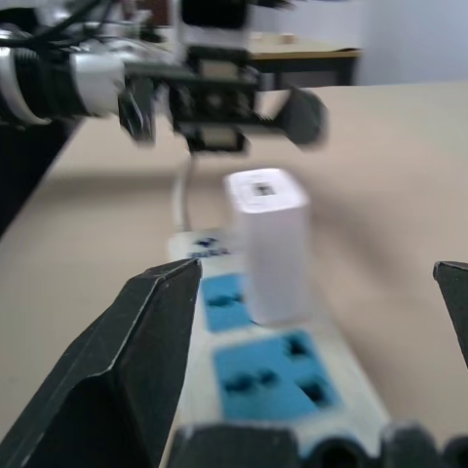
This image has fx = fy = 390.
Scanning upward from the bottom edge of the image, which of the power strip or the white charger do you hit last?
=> the white charger
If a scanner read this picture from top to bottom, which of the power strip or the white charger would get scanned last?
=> the power strip
